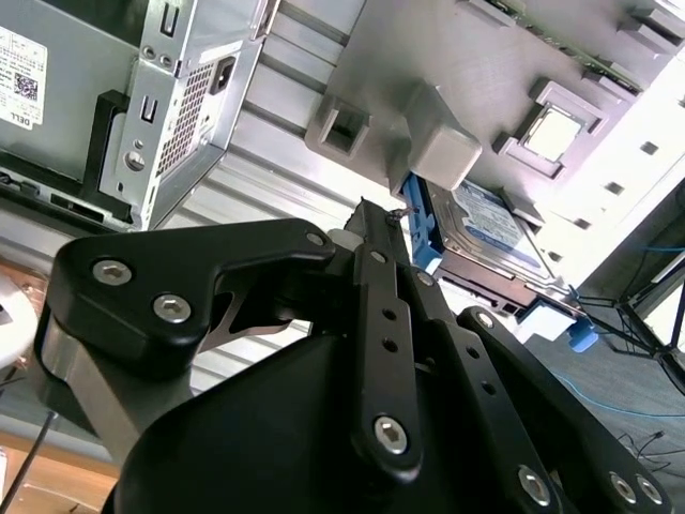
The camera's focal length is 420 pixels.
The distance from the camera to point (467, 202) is 30.4cm.
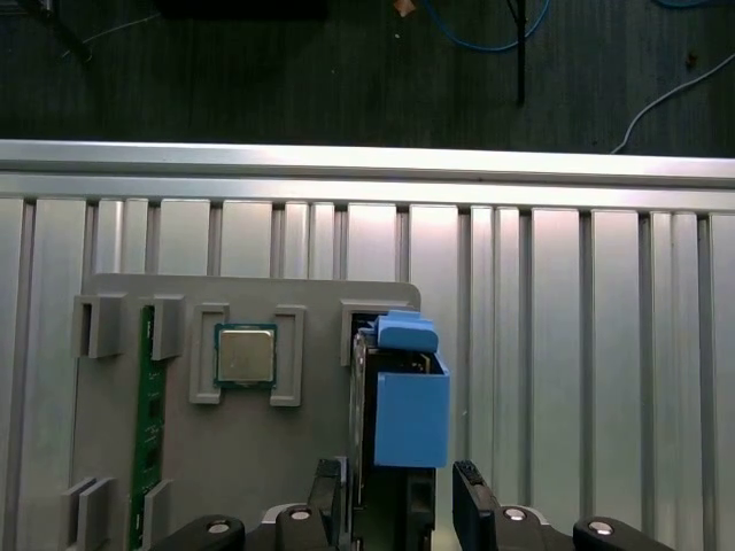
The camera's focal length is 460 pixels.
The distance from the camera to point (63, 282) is 28.1cm.
